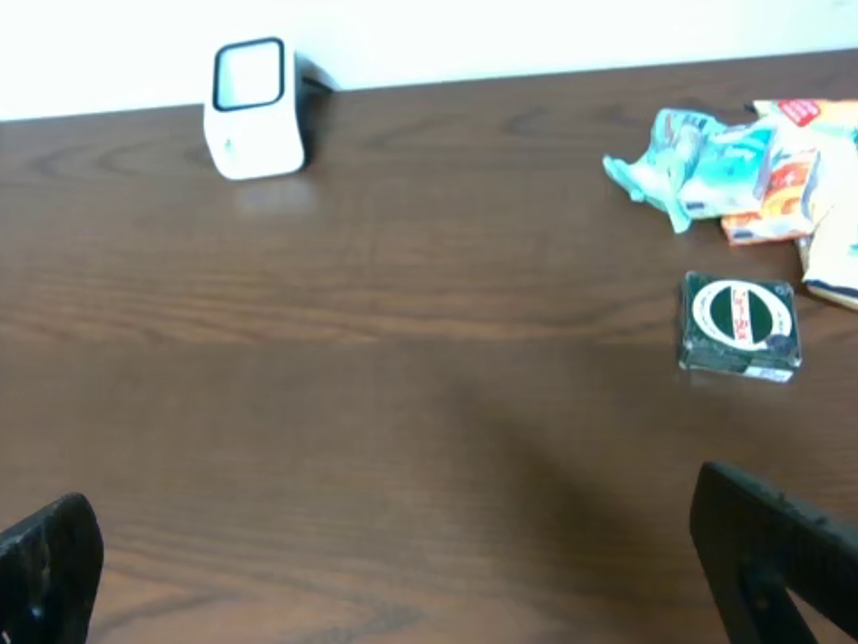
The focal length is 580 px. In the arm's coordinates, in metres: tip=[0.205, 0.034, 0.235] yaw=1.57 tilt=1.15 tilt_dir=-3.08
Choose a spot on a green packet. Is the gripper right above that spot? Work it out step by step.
Green packet: pixel (739, 340)
Spot straight below the gripper: below the image
Gap right in the image: about 0.191 m
Gap up in the image: about 0.189 m
Image right, in the arm's axes = (cos(yaw), sin(yaw)) = (cos(1.57), sin(1.57)) = (0.001, 1.000)
Image up, in the arm's axes = (-sin(yaw), cos(yaw)) = (-1.000, 0.001)
Move = gap right * image right + gap up * image up = 0.191 * (0.001, 1.000) + 0.189 * (-1.000, 0.001) = (-0.189, 0.191) m
Goal = tip + move = (0.205, 0.034) + (-0.189, 0.191) = (0.016, 0.225) m
Length of the move = sqrt((-0.189)^2 + 0.191^2) = 0.269 m
Lined up (within 0.02 m)? 0.269 >= 0.02, so no
